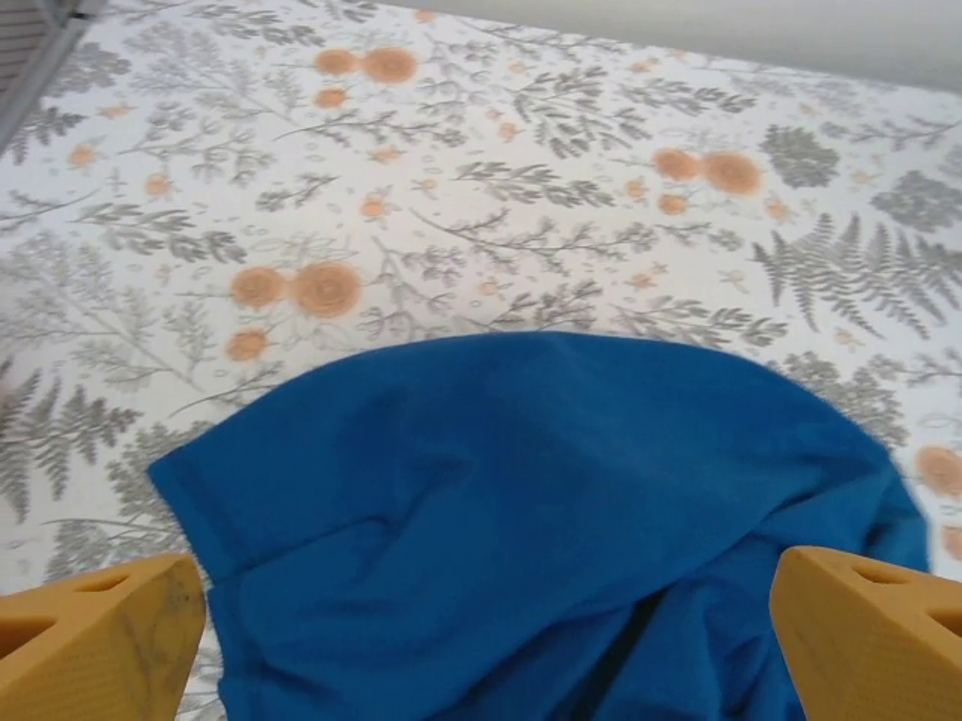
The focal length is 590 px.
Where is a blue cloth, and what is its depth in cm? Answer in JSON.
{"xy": [429, 529], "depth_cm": 25.9}
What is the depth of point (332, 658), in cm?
24.1
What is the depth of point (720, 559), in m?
0.221
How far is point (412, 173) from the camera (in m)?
0.397
